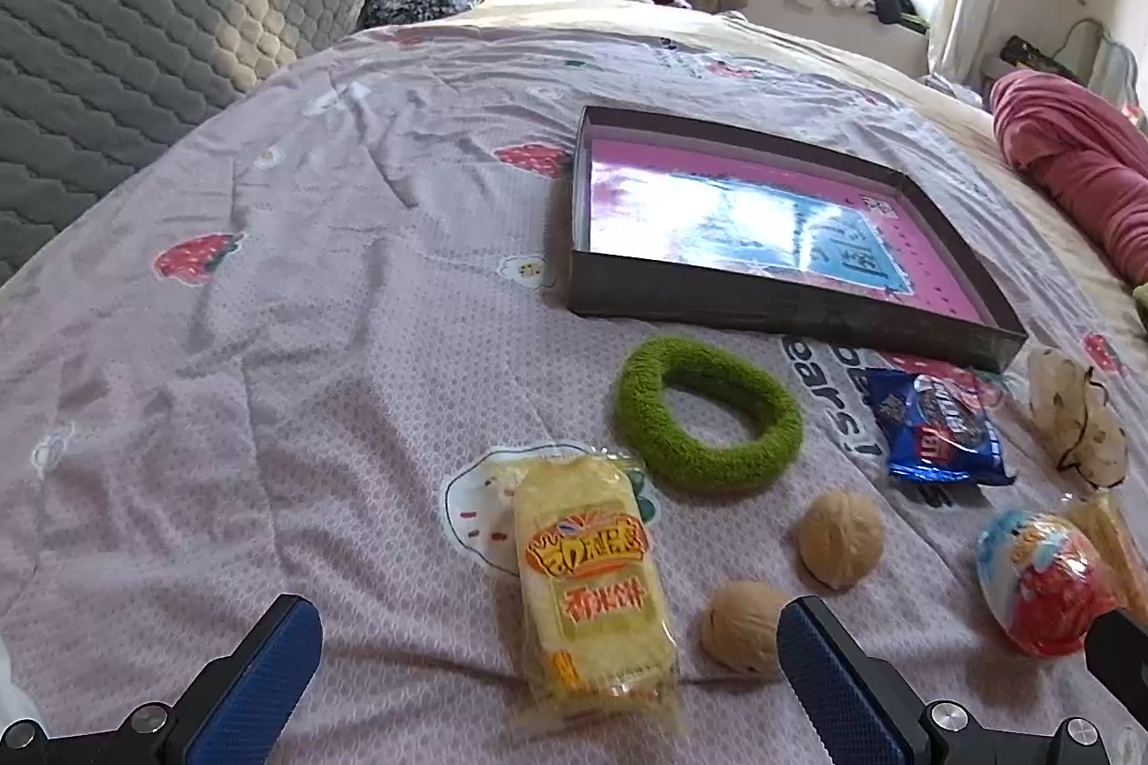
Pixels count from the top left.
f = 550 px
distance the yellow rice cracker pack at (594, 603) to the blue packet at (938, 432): 179 millimeters
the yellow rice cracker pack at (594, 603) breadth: 39 millimeters
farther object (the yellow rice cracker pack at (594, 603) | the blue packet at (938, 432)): the blue packet
